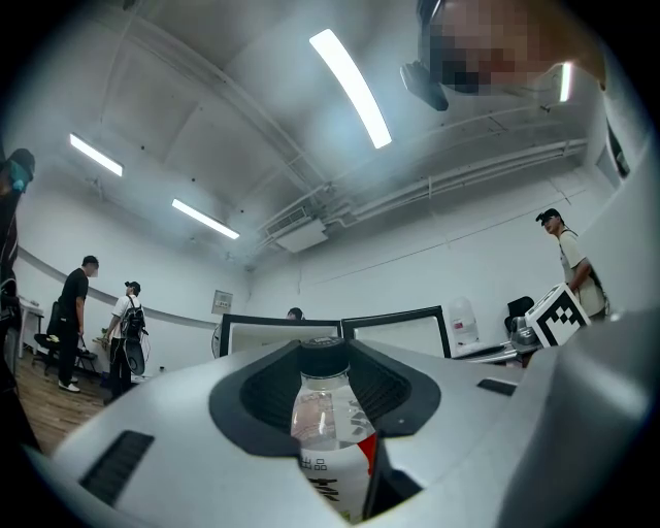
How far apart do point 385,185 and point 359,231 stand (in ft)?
3.139

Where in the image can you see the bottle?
[327, 411]

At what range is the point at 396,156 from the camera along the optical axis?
1.932 meters

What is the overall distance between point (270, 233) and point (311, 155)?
60.10 inches

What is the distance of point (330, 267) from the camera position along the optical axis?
2994mm

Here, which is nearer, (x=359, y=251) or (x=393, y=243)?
(x=393, y=243)

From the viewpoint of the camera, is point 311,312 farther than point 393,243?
Yes

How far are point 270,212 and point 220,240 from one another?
1.422 metres

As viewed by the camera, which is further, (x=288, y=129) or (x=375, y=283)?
(x=375, y=283)

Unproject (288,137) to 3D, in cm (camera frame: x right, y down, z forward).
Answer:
(-55.3, -170.1, 171.8)

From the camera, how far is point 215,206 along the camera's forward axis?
2.519 meters

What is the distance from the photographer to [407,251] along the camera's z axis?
228.4cm

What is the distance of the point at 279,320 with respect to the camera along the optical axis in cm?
46.1

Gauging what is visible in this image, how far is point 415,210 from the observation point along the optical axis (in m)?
2.391

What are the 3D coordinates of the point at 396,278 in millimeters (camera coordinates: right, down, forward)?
(1022, 230, 2255)

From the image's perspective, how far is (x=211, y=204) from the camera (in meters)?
2.461

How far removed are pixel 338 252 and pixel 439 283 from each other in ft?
5.965

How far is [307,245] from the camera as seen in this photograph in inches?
124.85
